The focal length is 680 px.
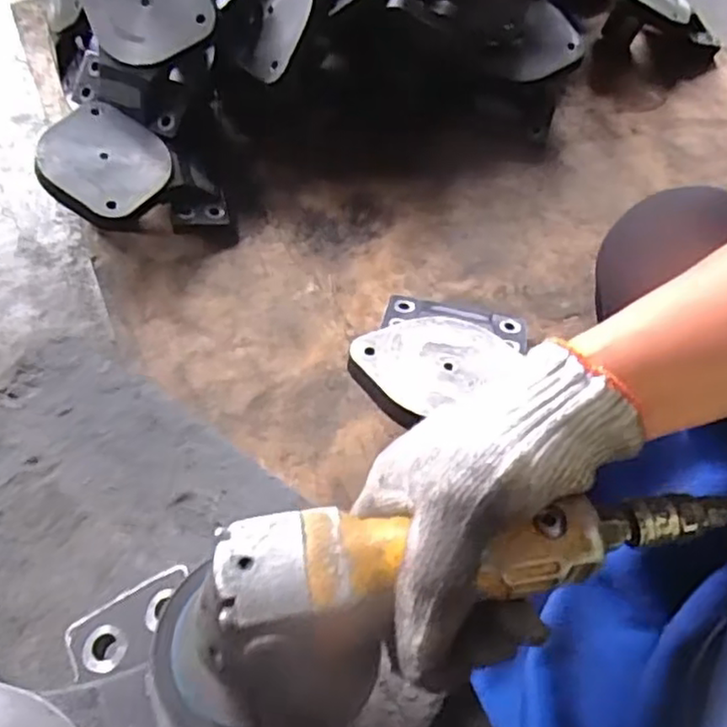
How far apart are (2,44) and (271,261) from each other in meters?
0.786

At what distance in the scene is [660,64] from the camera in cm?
98.7

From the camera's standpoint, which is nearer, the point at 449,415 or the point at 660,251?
the point at 449,415

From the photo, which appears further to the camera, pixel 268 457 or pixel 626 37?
pixel 626 37

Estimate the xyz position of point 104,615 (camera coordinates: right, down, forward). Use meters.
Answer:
(-0.128, 0.124, 0.345)

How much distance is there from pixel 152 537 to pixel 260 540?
16.8 cm

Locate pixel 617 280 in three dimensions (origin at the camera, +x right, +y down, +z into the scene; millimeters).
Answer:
(163, -53, 429)

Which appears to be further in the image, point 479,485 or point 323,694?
point 323,694

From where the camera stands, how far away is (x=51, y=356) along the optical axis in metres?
0.473

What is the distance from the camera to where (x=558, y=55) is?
2.827ft

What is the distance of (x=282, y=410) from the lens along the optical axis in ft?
2.158

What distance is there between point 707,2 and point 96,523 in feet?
5.774

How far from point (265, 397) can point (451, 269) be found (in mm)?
257

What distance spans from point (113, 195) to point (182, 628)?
1.667 feet

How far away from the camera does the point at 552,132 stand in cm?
87.5

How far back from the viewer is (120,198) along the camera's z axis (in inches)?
27.28

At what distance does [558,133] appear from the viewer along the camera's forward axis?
87.6 centimetres

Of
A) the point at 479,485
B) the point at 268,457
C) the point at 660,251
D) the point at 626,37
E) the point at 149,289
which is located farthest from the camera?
the point at 626,37

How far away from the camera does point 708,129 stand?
35.74 inches

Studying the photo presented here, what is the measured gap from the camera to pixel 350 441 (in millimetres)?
651

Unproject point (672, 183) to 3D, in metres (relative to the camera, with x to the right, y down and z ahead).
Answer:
(0.403, -0.235, 0.863)

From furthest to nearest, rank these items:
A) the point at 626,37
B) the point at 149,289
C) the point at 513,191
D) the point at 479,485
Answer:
1. the point at 626,37
2. the point at 513,191
3. the point at 149,289
4. the point at 479,485

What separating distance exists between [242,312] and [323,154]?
0.907 ft
